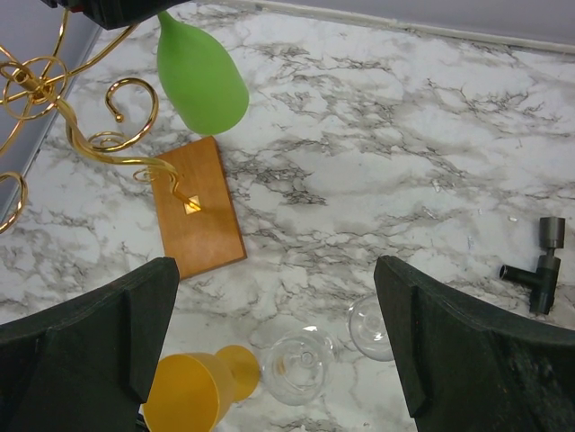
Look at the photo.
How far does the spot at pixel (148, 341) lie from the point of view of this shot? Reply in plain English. In this image, the depth of the spot at pixel (148, 341) is roughly 11.9 cm.
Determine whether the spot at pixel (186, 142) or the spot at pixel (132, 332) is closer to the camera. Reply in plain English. From the camera's viewpoint, the closer of the spot at pixel (186, 142) and the spot at pixel (132, 332) is the spot at pixel (132, 332).
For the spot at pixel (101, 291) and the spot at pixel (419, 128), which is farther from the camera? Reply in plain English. Between the spot at pixel (101, 291) and the spot at pixel (419, 128), the one lying at greater depth is the spot at pixel (419, 128).
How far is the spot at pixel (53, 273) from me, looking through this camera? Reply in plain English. From where the picture was taken, the spot at pixel (53, 273) is about 58.8 cm away.
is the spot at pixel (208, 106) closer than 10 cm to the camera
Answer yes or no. No
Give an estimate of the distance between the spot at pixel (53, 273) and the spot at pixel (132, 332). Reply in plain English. As the crow flies, the spot at pixel (53, 273) to the spot at pixel (132, 332) is 59.9 cm.
